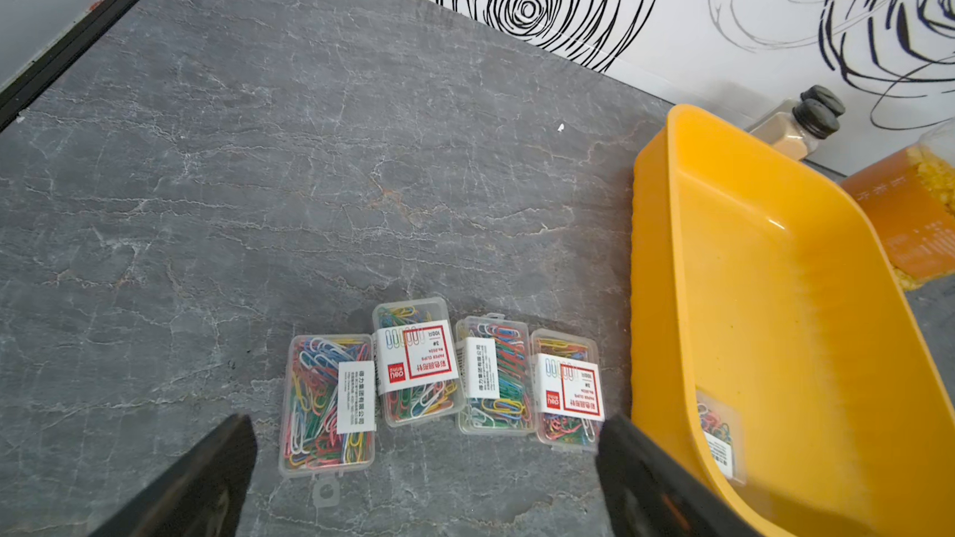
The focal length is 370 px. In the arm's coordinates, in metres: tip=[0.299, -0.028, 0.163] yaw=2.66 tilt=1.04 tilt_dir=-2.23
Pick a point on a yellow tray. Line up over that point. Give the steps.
Yellow tray: pixel (773, 321)
Going straight down, the gripper lands at: (356, 444)
Gap right in the picture: about 0.410 m
Gap up in the picture: about 0.104 m
Picture right, in the arm's axes = (cos(yaw), sin(yaw)) = (cos(2.66), sin(2.66)) = (-0.886, 0.463)
Picture up, in the arm's axes = (-sin(yaw), cos(yaw)) = (-0.463, -0.886)
Move = gap right * picture right + gap up * picture up = 0.410 * (-0.886, 0.463) + 0.104 * (-0.463, -0.886) = (-0.411, 0.098) m
Target = tip + move = (0.299, -0.028) + (-0.411, 0.098) = (-0.112, 0.070) m
Length of the move = sqrt((-0.411)^2 + 0.098^2) = 0.423 m
Already lined up (within 0.02 m)? 0.423 >= 0.02, so no
